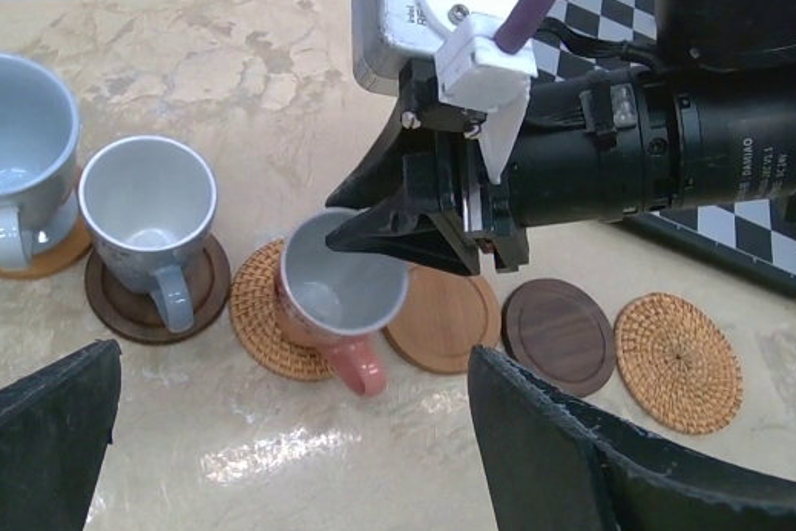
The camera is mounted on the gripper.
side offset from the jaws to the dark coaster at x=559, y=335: 177mm right
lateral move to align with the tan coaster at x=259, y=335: 32mm left
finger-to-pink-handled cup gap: 197mm
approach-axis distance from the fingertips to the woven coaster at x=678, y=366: 152mm
